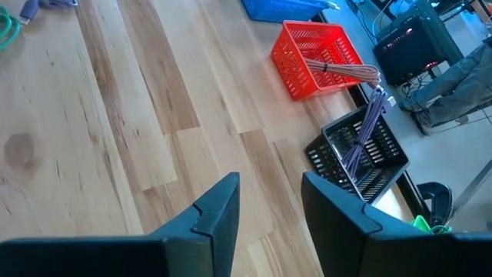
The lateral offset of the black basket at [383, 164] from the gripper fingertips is 8 in right.
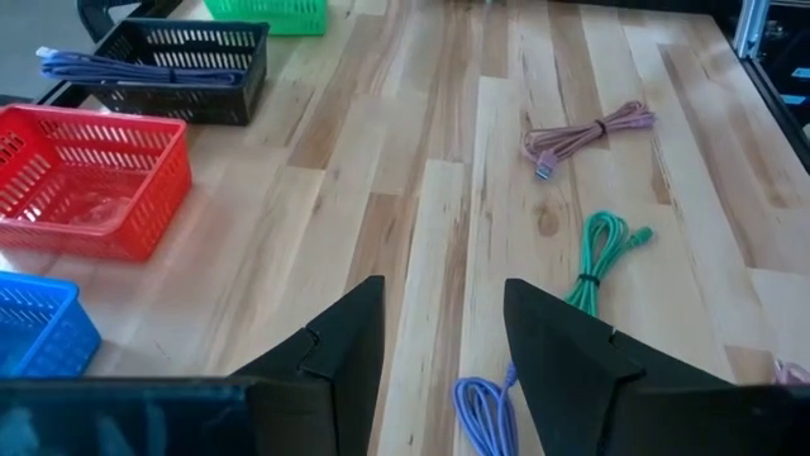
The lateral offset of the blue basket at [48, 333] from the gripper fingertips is 8 in left.
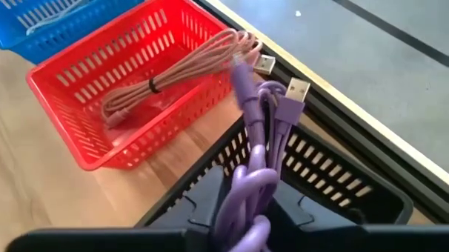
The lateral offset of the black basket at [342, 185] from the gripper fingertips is 3 in right.
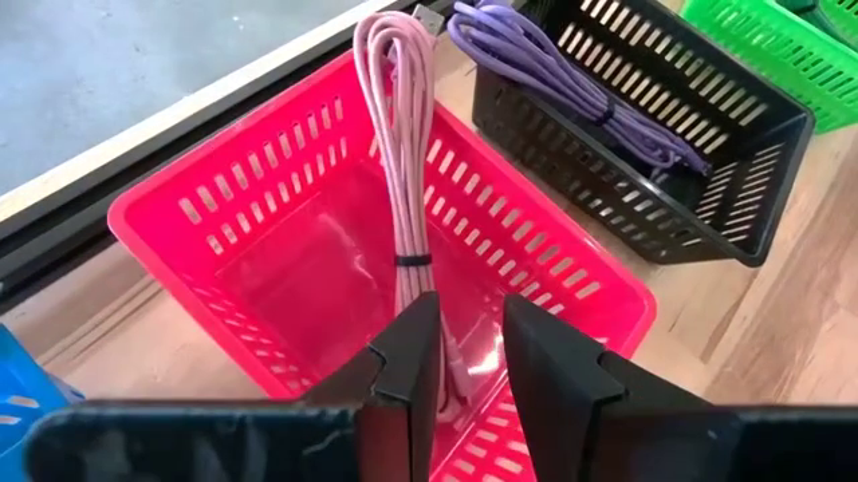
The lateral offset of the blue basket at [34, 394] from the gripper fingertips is 4 in left.
